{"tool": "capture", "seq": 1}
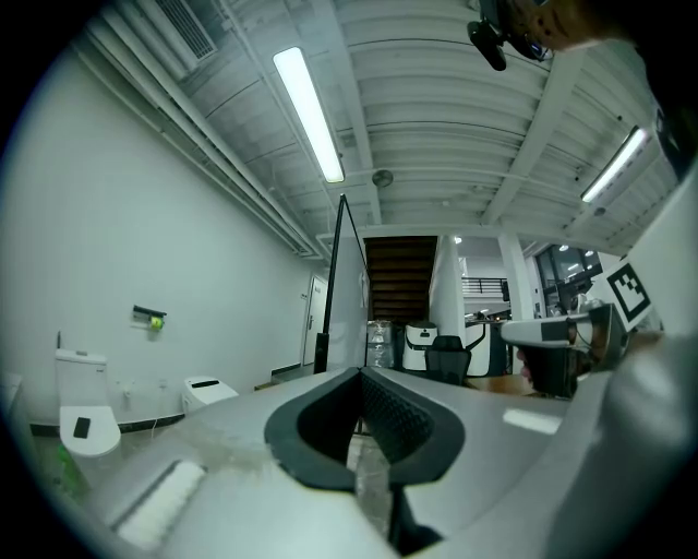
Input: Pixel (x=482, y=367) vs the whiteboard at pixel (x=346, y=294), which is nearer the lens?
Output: the whiteboard at pixel (x=346, y=294)
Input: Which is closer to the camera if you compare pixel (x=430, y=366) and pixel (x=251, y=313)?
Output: pixel (x=430, y=366)
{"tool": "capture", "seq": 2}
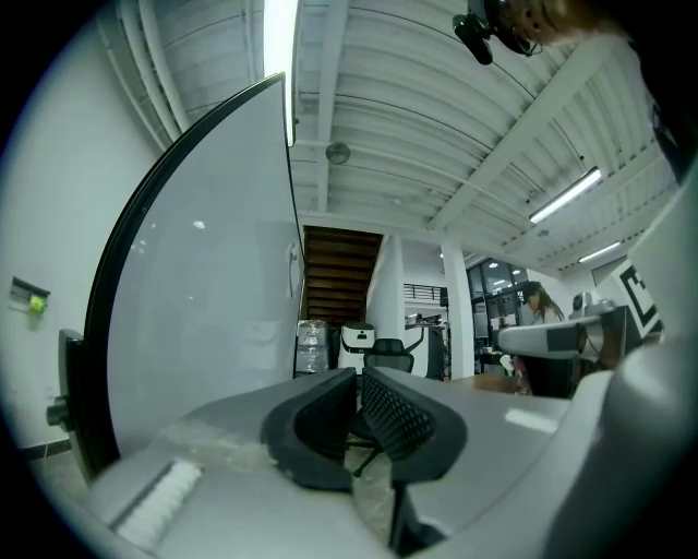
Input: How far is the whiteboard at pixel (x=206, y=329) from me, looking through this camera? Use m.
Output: around 0.19 m
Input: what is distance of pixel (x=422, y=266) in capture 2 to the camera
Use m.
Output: around 4.88 m
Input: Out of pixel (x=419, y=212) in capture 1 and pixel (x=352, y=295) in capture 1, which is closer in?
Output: pixel (x=352, y=295) in capture 1
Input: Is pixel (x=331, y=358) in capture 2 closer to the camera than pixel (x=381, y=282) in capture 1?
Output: yes
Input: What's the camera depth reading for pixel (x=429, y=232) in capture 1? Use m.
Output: around 2.23 m
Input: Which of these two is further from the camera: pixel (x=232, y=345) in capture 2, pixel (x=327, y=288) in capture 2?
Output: pixel (x=327, y=288) in capture 2
